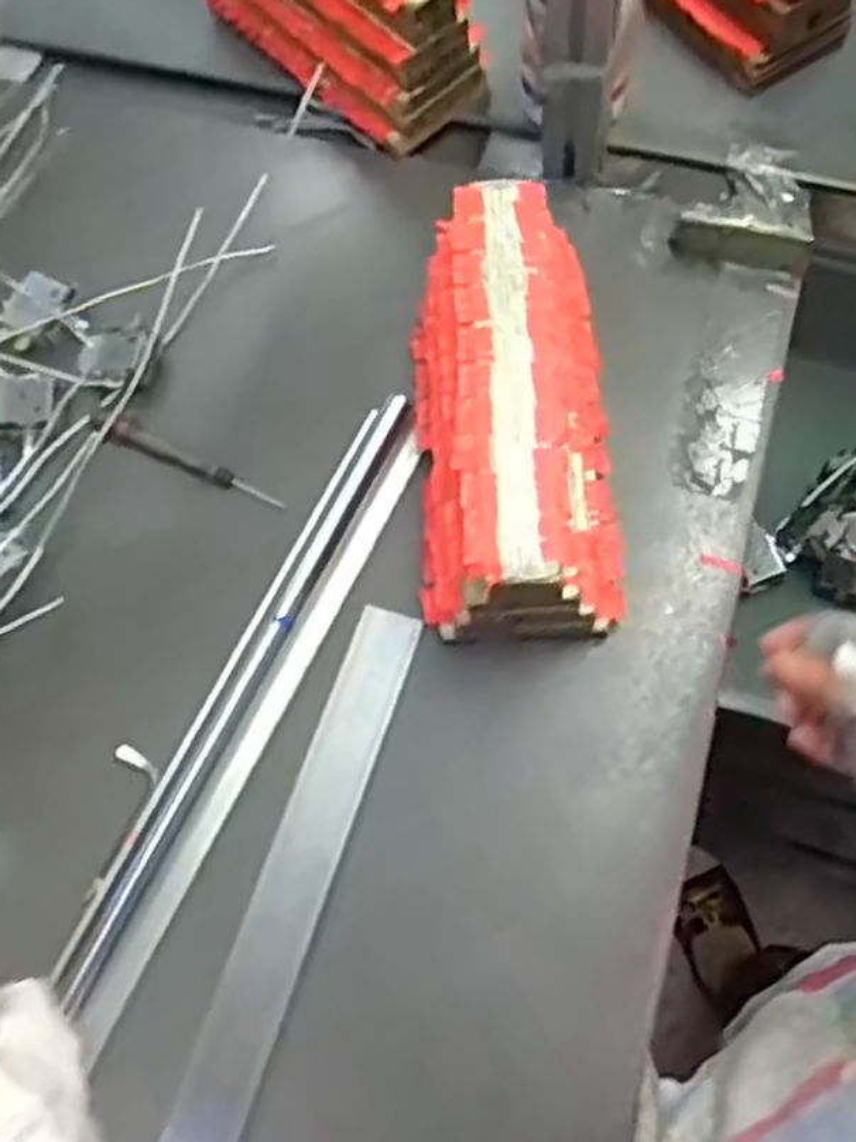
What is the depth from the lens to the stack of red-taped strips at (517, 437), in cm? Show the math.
Edges: (509, 178), (523, 637)
Actual size parallel to the image plane ≈ 26.7 cm
Apparent size = √((523 - 509)² + (637 - 178)²) = 459 px
Focal length ≈ 1020 px
Distance = focal length · actual size / apparent size = 1020 · 26.7 / 459 = 59.3 cm
